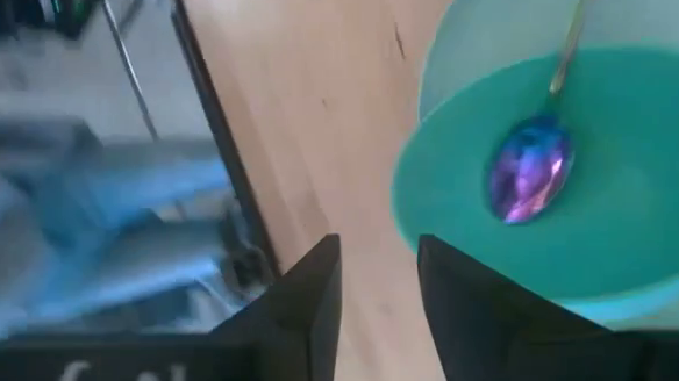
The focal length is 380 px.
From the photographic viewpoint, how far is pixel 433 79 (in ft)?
0.88

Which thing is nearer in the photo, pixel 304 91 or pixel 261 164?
pixel 304 91

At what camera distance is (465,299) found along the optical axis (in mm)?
72

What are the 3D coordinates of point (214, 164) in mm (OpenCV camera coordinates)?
(-153, -32, 464)

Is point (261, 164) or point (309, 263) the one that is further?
point (261, 164)

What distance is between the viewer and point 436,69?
0.27 m

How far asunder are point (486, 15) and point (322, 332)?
24.2 centimetres

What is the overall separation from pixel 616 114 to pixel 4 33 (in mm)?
700

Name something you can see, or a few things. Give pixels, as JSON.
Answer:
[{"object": "spoon", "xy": [533, 170]}]

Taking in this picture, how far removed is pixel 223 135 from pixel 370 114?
0.685 ft

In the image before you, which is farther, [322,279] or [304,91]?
[304,91]

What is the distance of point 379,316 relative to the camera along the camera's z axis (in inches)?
14.10

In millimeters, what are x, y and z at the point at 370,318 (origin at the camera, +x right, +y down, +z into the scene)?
(30, 125, 366)

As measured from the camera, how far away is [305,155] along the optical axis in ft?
1.23

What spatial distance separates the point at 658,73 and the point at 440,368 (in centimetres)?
26.8

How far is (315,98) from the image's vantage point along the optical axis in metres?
0.35

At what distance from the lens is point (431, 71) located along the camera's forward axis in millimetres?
267

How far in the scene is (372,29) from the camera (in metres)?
0.30
